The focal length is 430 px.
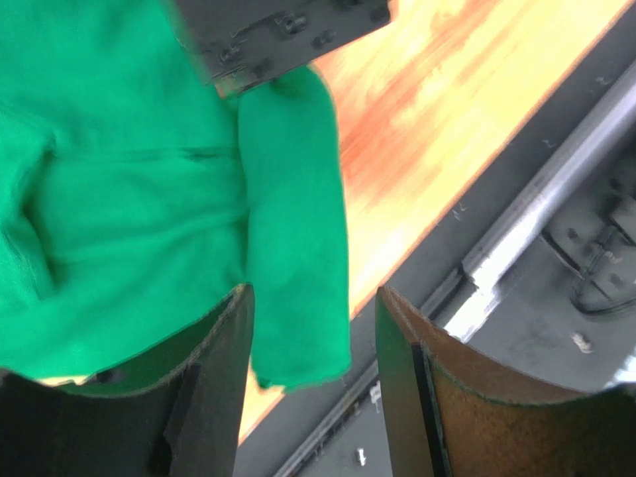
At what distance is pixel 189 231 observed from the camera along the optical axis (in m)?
0.219

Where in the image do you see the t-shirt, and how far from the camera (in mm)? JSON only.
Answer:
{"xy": [296, 249], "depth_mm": 200}

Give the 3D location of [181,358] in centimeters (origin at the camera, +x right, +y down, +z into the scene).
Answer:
(-2.6, 2.3, 8.3)

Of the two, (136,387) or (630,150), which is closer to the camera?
(136,387)

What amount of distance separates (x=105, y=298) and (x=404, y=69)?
0.201m

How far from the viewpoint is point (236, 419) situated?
0.371 feet

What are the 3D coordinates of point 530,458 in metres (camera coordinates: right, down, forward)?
(0.024, 0.025, 0.047)

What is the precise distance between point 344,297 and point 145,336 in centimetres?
10.5

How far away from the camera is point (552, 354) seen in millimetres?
255

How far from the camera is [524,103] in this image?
0.252 meters

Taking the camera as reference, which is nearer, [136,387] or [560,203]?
[136,387]

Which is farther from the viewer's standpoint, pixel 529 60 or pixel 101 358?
pixel 529 60

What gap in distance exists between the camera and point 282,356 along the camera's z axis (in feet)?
0.650

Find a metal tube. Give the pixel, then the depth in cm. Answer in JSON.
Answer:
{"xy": [534, 219], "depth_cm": 25.4}

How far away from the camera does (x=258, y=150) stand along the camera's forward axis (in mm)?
204

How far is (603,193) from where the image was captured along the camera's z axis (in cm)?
25.2

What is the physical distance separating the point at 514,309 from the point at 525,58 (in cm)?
14.7

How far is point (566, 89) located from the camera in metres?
0.269
